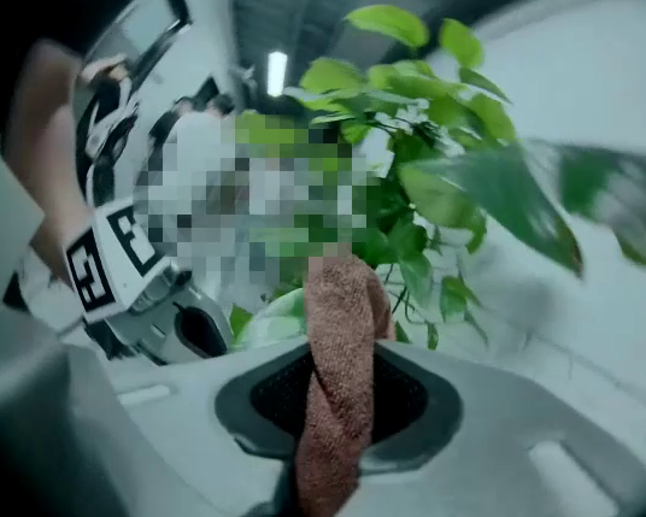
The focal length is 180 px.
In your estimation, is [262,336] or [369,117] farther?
[369,117]

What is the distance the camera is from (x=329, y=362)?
0.076 metres

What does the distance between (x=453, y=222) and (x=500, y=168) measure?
9.0 cm

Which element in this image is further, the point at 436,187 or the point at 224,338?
the point at 224,338

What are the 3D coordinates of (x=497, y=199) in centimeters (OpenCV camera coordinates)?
(8.3, -2.8, 6.2)

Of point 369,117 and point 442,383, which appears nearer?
point 442,383

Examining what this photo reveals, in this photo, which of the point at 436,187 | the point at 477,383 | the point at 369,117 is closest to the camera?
the point at 477,383

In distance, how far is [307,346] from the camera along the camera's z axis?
0.297 feet

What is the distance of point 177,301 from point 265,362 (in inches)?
5.33

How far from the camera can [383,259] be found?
0.800ft

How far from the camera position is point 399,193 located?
0.330 meters

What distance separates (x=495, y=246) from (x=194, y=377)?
64.2 centimetres

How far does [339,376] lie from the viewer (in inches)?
2.77

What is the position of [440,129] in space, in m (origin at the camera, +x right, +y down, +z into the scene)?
(0.239, -0.267, 0.277)

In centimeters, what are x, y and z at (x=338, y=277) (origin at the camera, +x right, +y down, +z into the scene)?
(0.8, 1.1, 9.9)

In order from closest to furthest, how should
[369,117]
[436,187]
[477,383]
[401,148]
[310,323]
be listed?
1. [477,383]
2. [310,323]
3. [436,187]
4. [401,148]
5. [369,117]

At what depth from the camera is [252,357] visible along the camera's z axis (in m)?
0.076

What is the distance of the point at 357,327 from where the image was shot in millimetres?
84

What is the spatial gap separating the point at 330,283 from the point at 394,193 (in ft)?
0.987

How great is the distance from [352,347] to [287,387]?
0.035m

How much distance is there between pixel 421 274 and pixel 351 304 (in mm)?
191

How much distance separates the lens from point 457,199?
0.139 m

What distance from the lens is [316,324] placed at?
92 millimetres
